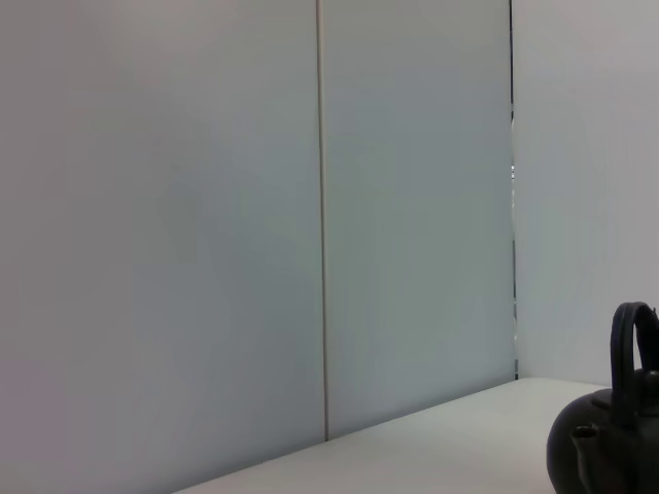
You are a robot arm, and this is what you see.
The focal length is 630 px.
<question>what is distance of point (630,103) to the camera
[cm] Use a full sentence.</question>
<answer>The distance from the camera to point (630,103) is 82.6 cm.</answer>
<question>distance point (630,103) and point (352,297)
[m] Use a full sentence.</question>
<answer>The distance of point (630,103) from point (352,297) is about 0.465 m.</answer>
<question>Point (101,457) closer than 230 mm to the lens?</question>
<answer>no</answer>
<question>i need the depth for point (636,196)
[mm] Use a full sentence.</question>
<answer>Point (636,196) sits 823 mm from the camera.</answer>
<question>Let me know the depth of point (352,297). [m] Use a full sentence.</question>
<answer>The distance between the lens and point (352,297) is 0.681 m.</answer>
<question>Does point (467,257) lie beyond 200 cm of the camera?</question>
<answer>no</answer>
